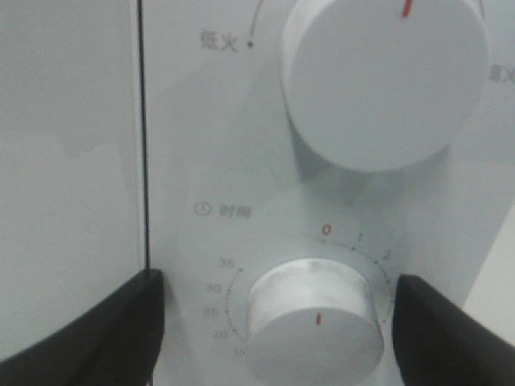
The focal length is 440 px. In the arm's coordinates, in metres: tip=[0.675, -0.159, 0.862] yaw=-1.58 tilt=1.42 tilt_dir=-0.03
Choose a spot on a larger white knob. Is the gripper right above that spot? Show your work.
Larger white knob: pixel (385, 75)
Going straight down, the gripper lands at: (284, 302)
Error right in the picture ~ 0.006 m
Error up in the picture ~ -0.012 m (as if seen from straight overhead; perspective puts the point's pixel above the landing spot)
Picture right, in the arm's axes = (cos(yaw), sin(yaw)) = (cos(-1.58), sin(-1.58)) = (-0.009, -1.000)
Picture up, in the arm's axes = (-sin(yaw), cos(yaw)) = (1.000, -0.009)
Move = error right * picture right + error up * picture up = 0.006 * (-0.009, -1.000) + (-0.012) * (1.000, -0.009) = (-0.012, -0.006) m
Goal = tip + move = (0.675, -0.159) + (-0.012, -0.006) = (0.663, -0.165) m
Length of the move = sqrt((-0.012)**2 + (-0.006)**2) = 0.013 m
Lined up (within 0.02 m)? 0.013 < 0.02, so yes
